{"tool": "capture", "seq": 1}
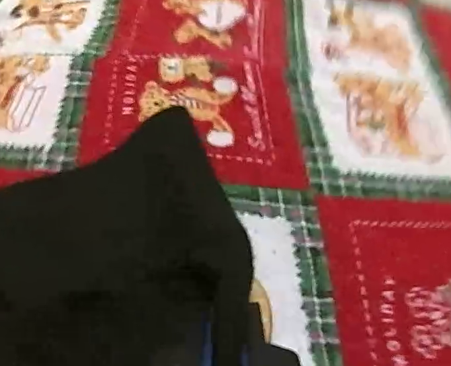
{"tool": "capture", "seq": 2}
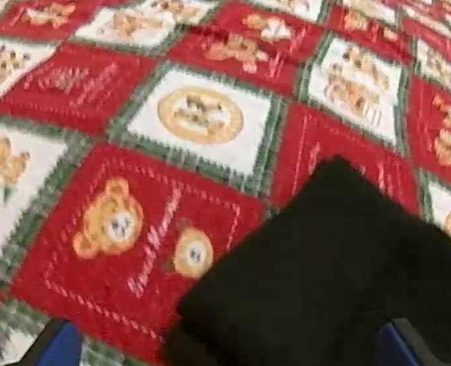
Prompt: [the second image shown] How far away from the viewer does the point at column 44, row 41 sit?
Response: Around 28.0cm

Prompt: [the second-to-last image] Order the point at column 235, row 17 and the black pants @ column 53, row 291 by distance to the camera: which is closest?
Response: The black pants @ column 53, row 291

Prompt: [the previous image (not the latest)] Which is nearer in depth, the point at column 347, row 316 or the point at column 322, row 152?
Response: The point at column 347, row 316

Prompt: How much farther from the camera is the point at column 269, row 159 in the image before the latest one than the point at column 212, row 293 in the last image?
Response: 3.1cm

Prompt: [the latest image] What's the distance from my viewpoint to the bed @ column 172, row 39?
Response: Around 30.3cm

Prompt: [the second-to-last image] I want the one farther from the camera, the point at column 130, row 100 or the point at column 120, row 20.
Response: The point at column 120, row 20

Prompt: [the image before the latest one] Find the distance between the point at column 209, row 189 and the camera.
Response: Around 14.6cm

